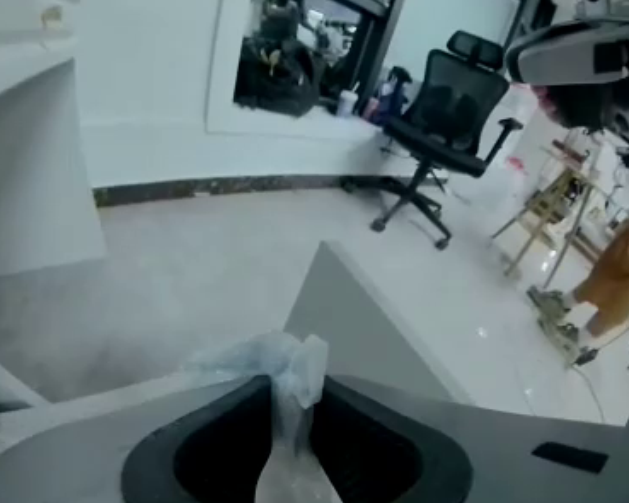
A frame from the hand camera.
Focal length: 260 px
Seen from the camera, which is farther off, the spot at (x=309, y=75) or the spot at (x=115, y=176)?
the spot at (x=309, y=75)
distance camera the spot at (x=444, y=185)
229.3 centimeters
Can you tell me whether the spot at (x=473, y=152) or the spot at (x=162, y=173) is closer to the camera?
the spot at (x=162, y=173)
